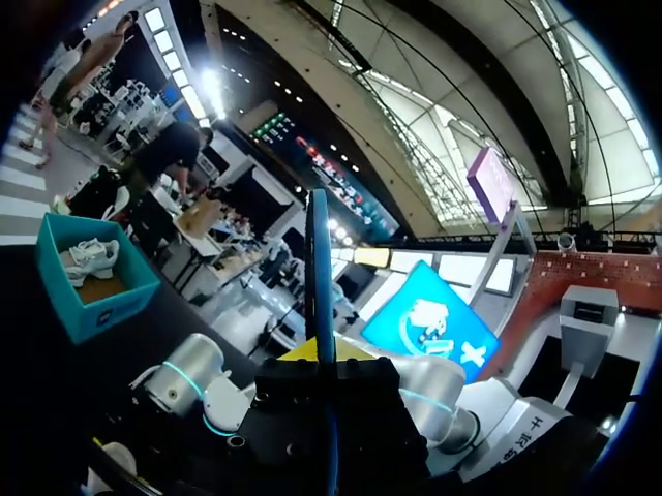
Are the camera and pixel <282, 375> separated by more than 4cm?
yes
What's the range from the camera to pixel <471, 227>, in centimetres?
458.7cm
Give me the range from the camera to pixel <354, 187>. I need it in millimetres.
6441mm
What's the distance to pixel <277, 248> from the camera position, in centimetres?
494.2cm
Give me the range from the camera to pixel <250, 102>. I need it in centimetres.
543.7cm
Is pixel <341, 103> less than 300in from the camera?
yes
